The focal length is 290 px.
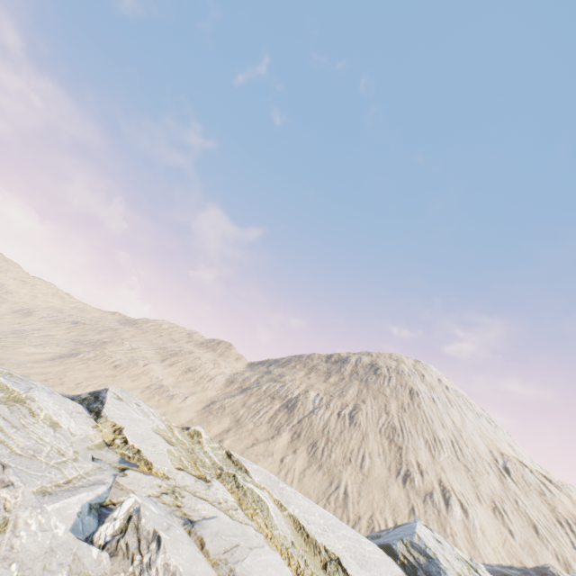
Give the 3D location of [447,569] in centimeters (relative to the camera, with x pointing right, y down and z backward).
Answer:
(934, 1645, -1684)

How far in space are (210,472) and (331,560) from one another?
7.41 meters

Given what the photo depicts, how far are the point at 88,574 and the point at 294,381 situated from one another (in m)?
74.9

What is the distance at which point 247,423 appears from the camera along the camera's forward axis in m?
58.3

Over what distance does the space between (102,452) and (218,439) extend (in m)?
43.6

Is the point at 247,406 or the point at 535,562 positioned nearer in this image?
the point at 535,562

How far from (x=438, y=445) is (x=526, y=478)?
16513 mm

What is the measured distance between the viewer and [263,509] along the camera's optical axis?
48.4 ft

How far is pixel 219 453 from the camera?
1738cm

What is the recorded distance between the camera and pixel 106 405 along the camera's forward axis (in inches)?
598

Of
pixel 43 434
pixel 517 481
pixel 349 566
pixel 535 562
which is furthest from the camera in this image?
pixel 517 481

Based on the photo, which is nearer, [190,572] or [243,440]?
[190,572]

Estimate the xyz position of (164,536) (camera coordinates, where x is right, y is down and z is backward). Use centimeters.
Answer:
(-317, 638, -738)

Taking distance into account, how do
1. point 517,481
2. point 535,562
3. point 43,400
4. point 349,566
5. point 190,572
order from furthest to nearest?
point 517,481, point 535,562, point 349,566, point 43,400, point 190,572

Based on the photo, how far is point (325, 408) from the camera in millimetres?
63562

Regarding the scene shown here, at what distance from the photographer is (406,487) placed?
148 feet

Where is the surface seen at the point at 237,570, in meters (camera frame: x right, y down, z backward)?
(-1.61, 8.92, -9.10)

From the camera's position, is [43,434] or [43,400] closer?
[43,434]

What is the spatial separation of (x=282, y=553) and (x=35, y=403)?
42.5 ft

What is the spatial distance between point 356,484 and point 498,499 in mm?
24944

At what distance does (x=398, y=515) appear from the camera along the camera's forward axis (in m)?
40.2

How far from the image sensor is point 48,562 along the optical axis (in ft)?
18.4

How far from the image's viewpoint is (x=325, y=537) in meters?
15.3
